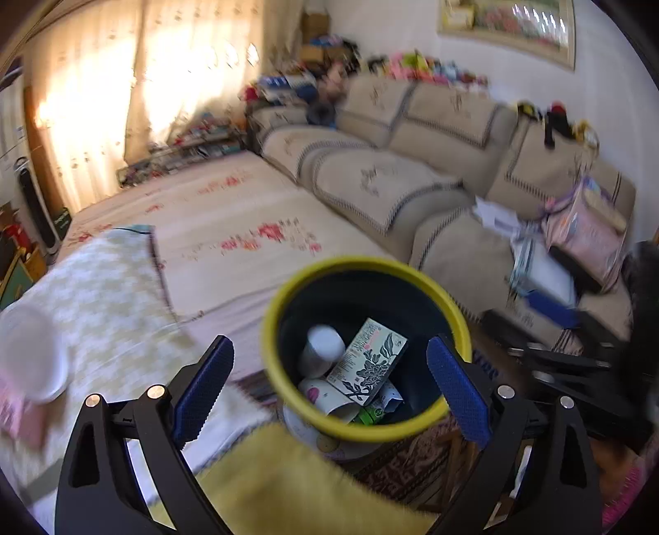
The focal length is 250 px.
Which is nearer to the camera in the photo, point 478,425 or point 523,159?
point 478,425

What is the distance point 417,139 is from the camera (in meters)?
1.302

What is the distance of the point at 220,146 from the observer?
1.957 metres

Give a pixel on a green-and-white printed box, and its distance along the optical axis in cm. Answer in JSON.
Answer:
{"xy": [366, 360], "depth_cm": 34.9}

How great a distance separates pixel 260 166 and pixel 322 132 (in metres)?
0.553

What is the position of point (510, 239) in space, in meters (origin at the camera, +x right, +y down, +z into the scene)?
(0.639, -0.113, 0.711)

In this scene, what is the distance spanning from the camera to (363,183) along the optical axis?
105.8cm

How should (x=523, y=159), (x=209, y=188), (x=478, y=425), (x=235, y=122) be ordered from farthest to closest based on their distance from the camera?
1. (x=235, y=122)
2. (x=209, y=188)
3. (x=523, y=159)
4. (x=478, y=425)

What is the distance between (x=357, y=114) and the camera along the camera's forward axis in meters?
1.622

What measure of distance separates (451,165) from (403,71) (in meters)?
0.881

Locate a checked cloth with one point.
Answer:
[107, 296]

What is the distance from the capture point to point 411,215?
2.979 feet

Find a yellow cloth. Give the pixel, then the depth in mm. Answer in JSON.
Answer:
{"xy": [288, 485], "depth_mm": 114}

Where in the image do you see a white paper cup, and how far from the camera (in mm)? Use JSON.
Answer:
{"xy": [323, 350], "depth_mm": 313}

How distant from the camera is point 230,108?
2049mm

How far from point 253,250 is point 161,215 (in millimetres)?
747

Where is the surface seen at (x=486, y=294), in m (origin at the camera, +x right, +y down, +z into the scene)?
(0.507, 0.071, 0.690)

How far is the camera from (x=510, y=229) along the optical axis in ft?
2.526

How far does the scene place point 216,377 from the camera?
0.285 ft

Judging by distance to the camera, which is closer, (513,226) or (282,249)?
(513,226)

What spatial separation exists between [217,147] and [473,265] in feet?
7.223
